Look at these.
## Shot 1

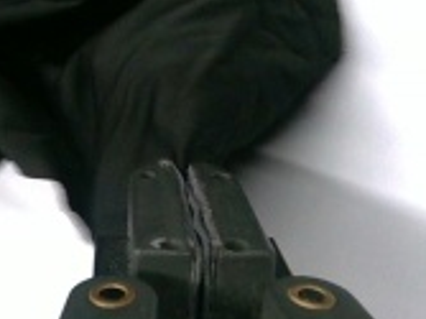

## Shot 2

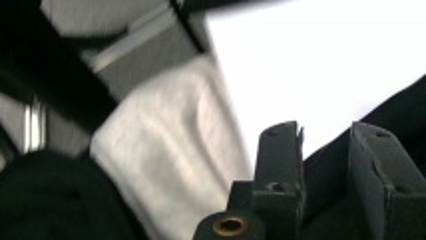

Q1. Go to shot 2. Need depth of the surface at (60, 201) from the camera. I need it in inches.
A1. About 11.0 inches from the camera.

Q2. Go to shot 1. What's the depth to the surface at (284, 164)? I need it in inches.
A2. 6.1 inches or so.

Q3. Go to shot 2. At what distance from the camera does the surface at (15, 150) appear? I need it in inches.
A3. About 47.4 inches.

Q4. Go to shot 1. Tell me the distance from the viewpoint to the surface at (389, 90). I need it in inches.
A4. About 6.1 inches.

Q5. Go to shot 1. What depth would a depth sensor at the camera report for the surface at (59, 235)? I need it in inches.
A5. 7.0 inches.

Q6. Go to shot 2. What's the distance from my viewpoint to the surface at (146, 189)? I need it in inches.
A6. 11.7 inches from the camera.

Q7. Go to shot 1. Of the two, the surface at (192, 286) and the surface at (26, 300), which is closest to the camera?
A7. The surface at (192, 286) is closer to the camera.

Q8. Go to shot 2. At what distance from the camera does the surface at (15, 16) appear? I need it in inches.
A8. Somewhere near 16.1 inches.

